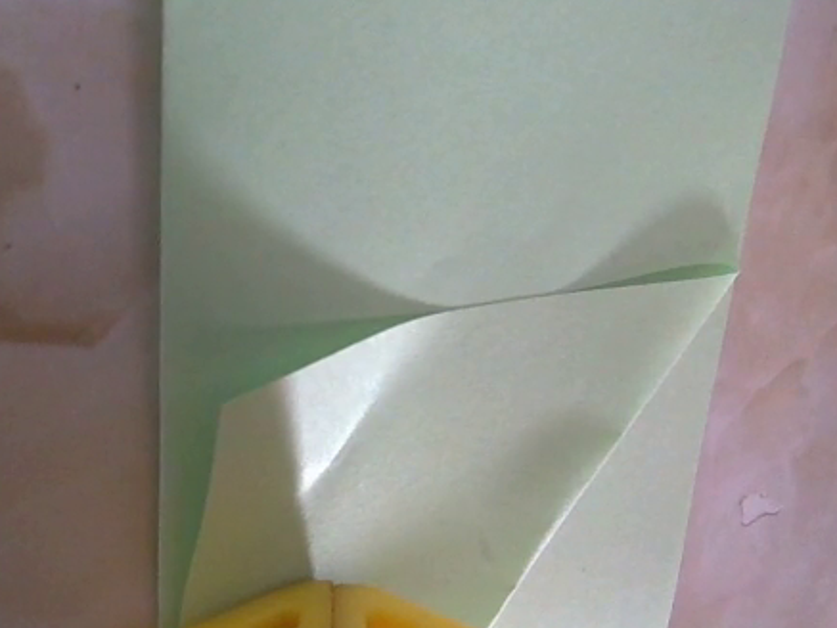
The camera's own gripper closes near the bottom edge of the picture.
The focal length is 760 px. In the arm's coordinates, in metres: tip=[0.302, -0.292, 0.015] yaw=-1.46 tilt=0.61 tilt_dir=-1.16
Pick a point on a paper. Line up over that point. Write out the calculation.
Paper: pixel (481, 102)
Spot straight below the gripper: (326, 617)
Error right in the picture ~ 0.020 m
Error up in the picture ~ 0.062 m
Picture right, in the arm's axes = (cos(yaw), sin(yaw)) = (cos(-1.46), sin(-1.46)) = (0.111, -0.994)
Picture up, in the arm's axes = (-sin(yaw), cos(yaw)) = (0.994, 0.111)
Move = error right * picture right + error up * picture up = 0.020 * (0.111, -0.994) + 0.062 * (0.994, 0.111) = (0.064, -0.013) m
Target = tip + move = (0.302, -0.292) + (0.064, -0.013) = (0.366, -0.305) m
Distance to move = sqrt(0.064**2 + (-0.013)**2) = 0.065 m
Lined up to begin with (within 0.02 m)? 0.065 >= 0.02, so no
